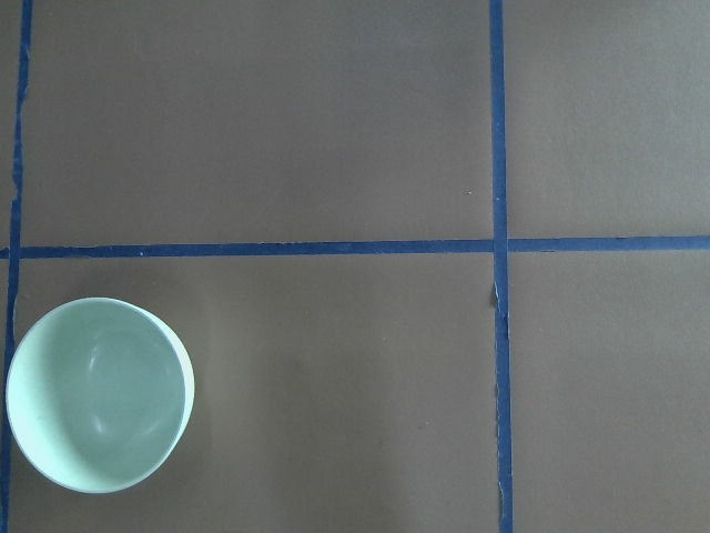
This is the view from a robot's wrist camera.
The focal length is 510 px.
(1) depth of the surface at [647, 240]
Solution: 38.5 centimetres
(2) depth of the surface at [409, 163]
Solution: 40.6 centimetres
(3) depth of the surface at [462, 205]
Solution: 40.0 centimetres
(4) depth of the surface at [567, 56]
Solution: 39.9 centimetres
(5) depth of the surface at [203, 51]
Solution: 42.7 centimetres
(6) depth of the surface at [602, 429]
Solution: 38.0 centimetres
